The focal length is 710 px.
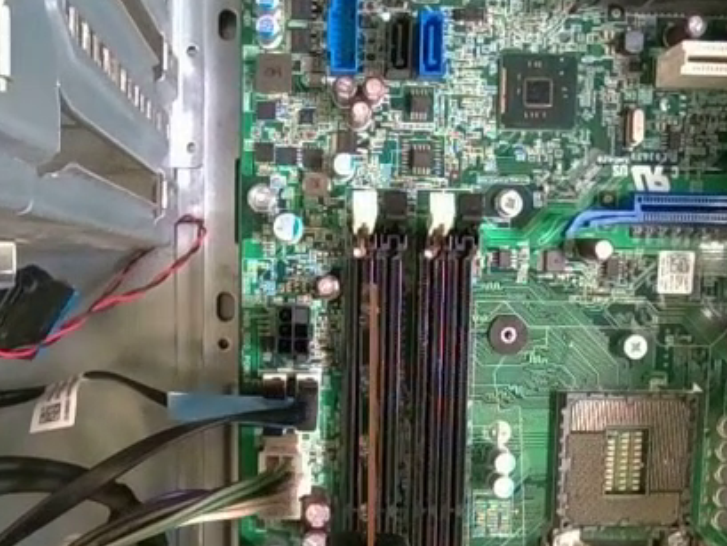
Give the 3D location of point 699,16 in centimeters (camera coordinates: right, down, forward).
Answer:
(9.6, -7.3, 21.4)

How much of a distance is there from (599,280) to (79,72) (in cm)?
15.9

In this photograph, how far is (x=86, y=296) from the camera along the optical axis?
20.8cm

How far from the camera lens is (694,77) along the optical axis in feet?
0.678

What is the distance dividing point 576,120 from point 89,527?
19.4 centimetres

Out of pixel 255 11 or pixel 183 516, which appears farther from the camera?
pixel 255 11

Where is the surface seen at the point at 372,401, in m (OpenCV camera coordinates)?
(0.002, 0.037, 0.203)

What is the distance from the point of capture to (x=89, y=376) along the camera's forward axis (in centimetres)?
20.4

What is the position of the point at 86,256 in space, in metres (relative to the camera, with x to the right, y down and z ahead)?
(-0.083, -0.005, 0.207)

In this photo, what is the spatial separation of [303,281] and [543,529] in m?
0.107

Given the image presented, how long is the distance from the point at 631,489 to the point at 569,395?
3.7 cm

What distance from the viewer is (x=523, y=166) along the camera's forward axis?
21.4 centimetres

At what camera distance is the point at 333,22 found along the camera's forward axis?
205mm

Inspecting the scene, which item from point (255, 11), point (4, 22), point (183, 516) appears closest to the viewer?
point (4, 22)

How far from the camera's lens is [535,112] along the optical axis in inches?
8.44

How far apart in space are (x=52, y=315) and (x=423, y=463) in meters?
0.112

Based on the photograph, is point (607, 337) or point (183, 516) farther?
point (607, 337)

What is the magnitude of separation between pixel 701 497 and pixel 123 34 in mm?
210

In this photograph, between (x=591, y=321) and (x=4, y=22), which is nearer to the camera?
(x=4, y=22)

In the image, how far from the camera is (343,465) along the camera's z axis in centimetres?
20.2

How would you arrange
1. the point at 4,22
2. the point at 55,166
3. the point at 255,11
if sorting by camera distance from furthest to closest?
the point at 255,11
the point at 55,166
the point at 4,22

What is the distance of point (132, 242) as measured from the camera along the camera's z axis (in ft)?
0.595

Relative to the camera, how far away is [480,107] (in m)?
0.213
